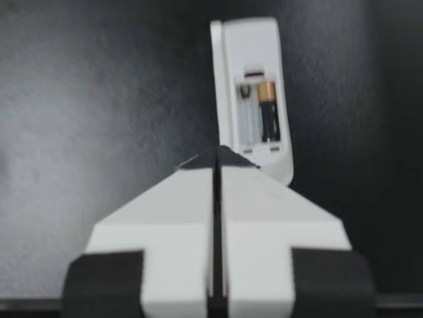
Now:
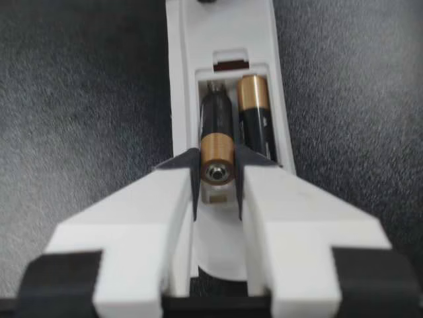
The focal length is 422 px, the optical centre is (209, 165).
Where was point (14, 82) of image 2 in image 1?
[119, 79]
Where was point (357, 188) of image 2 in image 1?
[325, 144]
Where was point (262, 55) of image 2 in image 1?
[272, 67]
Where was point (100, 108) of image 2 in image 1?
[174, 97]
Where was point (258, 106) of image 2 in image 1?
[269, 100]
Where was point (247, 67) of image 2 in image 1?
[263, 75]
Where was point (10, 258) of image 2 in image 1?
[131, 185]
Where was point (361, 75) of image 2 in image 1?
[332, 74]
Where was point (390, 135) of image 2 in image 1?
[346, 113]
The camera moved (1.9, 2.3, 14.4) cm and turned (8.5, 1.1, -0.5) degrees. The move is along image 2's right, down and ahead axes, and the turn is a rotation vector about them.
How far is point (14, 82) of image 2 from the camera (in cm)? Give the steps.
In image 1: (119, 79)
Lens distortion: small
With the camera's turn undone = (119, 79) rotated by (-8.5, -1.1, 0.5) degrees = (113, 142)
Parallax in x = 113 - 14 = 99 px
Pixels from centre = 113 - 209 = -96 px
Depth = (focal length * move right - pixels from centre * move ahead) / parallax = (422 * 1.9 - (-96) * 14.4) / 99 = (801.8 - (-1382.4)) / 99 = 2184.2 / 99 = 22.1 cm
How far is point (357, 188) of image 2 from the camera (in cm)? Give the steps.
In image 1: (325, 144)
Lens distortion: small
With the camera's turn undone = (325, 144) rotated by (-8.5, -1.1, 0.5) degrees = (317, 208)
Parallax in x = 317 - 357 = -40 px
Pixels from centre = 317 - 209 = 108 px
Depth = (focal length * move right - pixels from centre * move ahead) / parallax = (422 * 1.9 - 108 * 14.4) / (-40) = (801.8 - 1555.2) / (-40) = -753.4 / (-40) = 18.8 cm
